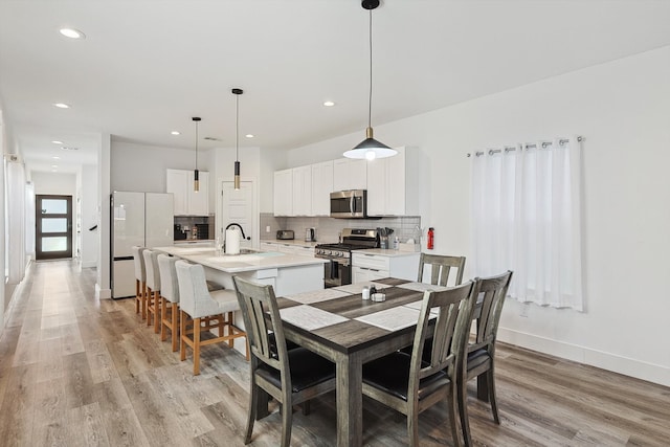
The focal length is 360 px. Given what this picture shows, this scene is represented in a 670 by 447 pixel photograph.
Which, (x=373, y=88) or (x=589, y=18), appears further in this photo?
(x=373, y=88)

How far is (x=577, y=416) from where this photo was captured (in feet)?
8.10

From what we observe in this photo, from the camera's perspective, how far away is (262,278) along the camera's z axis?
10.9ft

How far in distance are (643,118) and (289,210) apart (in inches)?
197

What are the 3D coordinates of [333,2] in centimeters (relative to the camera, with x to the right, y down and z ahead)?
(-1, -140, 229)

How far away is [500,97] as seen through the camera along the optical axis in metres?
3.91

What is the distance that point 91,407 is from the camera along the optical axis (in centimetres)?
257

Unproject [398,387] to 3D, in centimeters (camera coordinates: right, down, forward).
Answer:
(33, 85, 187)

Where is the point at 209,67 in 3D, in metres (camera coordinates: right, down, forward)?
(-1.12, -1.40, 3.25)

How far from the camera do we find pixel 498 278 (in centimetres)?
213

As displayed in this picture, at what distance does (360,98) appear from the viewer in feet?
13.5

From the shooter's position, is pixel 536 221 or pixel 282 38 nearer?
pixel 282 38

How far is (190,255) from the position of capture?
4.13 meters

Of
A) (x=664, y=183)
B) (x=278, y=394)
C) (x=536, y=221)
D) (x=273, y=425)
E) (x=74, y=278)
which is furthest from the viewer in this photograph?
(x=74, y=278)

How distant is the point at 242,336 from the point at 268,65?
2.53m

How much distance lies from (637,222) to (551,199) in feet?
2.22

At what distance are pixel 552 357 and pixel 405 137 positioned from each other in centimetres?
309

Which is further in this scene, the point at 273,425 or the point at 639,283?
the point at 639,283

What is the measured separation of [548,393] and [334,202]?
365 centimetres

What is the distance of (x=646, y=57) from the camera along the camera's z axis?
2.99 metres

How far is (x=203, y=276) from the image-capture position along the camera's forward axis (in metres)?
3.16

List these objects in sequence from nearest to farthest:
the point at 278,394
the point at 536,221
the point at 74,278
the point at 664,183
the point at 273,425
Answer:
the point at 278,394, the point at 273,425, the point at 664,183, the point at 536,221, the point at 74,278

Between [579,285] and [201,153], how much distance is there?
6.65 m
